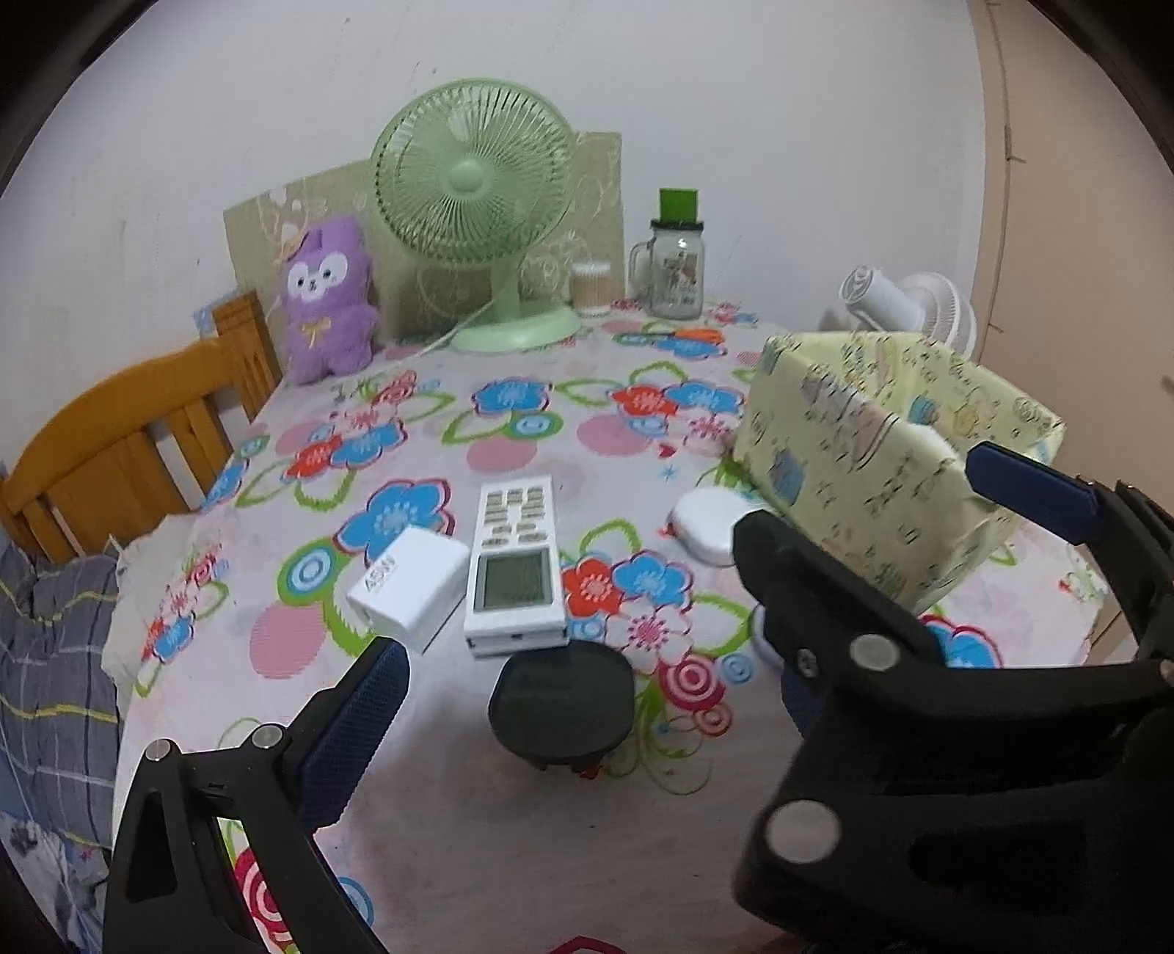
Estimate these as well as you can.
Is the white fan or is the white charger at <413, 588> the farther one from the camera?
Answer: the white fan
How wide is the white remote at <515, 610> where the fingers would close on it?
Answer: 1.7 in
